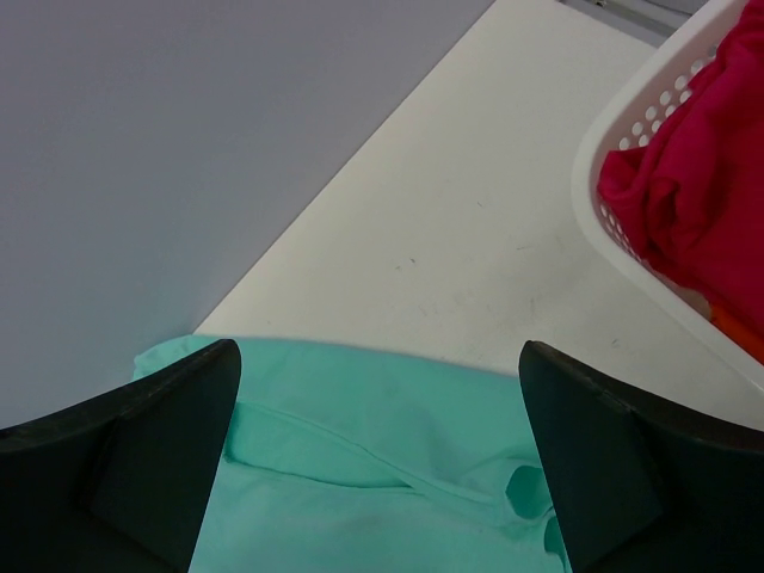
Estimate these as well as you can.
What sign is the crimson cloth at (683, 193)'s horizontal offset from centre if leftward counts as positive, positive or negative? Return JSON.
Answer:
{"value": "negative"}
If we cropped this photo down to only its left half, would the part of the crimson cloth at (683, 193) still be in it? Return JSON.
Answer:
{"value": "no"}
